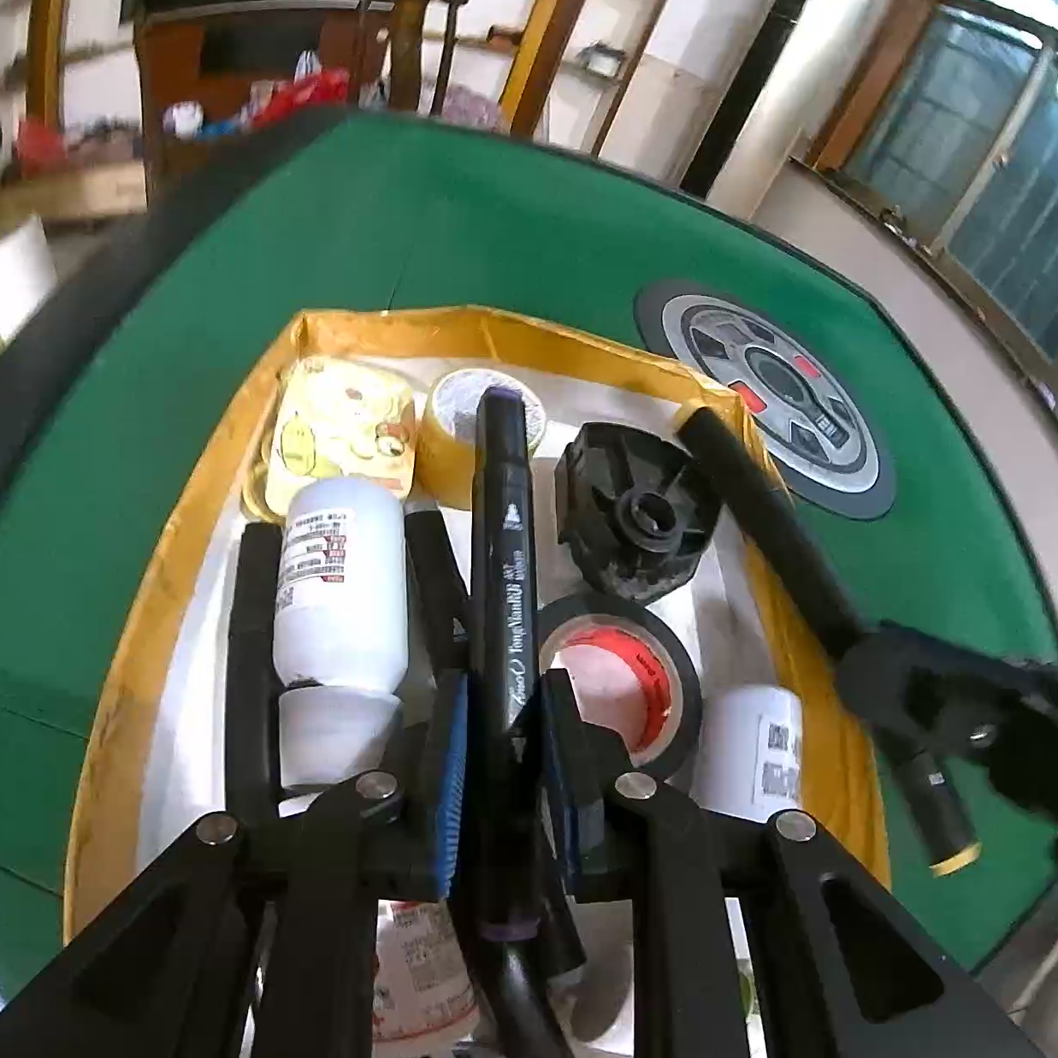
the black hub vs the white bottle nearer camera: the white bottle
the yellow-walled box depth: 9.5 cm
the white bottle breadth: 3.0 cm
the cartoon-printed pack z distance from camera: 15.0 cm
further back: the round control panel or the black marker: the round control panel
